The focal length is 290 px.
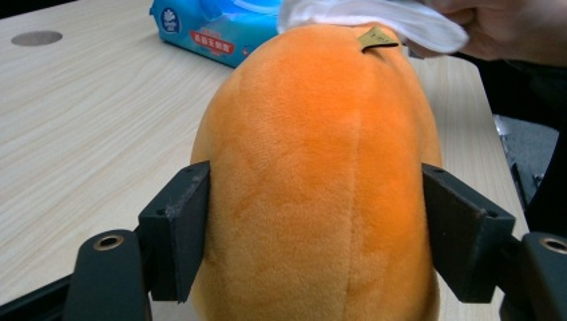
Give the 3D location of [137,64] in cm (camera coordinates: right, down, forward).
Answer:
(-16.0, -10.5, 31.6)

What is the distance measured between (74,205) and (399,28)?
8.33 inches

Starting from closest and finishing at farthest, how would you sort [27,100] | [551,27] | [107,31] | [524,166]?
[551,27] → [27,100] → [107,31] → [524,166]

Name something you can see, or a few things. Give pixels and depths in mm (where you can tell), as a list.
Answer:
- orange plush [321, 193]: 65 mm
- tiny brown stem [377, 38]
- blue wipe pack [214, 30]: 305 mm

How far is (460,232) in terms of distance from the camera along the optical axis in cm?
7.0

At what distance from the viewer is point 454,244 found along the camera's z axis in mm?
72

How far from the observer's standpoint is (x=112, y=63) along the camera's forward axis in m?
0.315

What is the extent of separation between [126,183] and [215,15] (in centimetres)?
19.7

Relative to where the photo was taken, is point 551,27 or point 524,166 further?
point 524,166

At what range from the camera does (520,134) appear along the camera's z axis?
150.4 centimetres

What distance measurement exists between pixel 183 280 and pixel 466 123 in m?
0.311

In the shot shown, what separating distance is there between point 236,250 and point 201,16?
0.304 m

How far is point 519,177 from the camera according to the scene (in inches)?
49.59

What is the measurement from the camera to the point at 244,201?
0.235 feet

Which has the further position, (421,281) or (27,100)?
(27,100)

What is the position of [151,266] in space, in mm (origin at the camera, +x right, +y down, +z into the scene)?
(-29, 23, 64)

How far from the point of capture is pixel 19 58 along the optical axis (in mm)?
305

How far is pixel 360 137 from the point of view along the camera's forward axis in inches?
2.76
